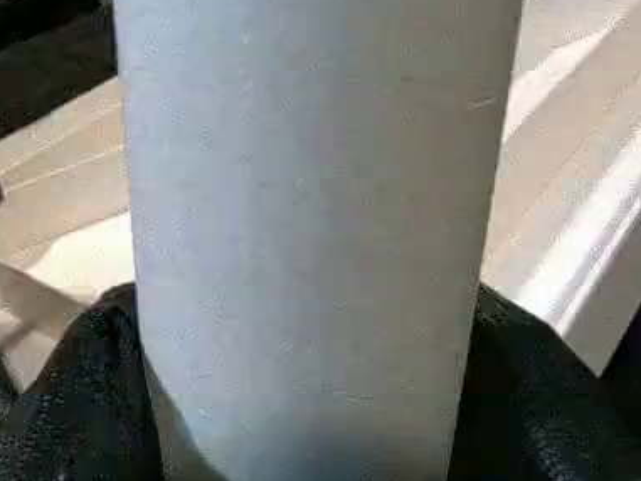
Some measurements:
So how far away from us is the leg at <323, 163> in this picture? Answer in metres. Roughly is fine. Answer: Looks like 0.06 metres.
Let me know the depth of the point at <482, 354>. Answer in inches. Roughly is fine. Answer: Estimated at 3 inches.
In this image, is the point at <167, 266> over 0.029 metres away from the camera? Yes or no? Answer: yes
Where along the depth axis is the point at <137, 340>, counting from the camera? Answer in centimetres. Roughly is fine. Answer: It's roughly 8 centimetres from the lens.
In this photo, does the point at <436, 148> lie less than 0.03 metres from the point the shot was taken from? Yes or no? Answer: no
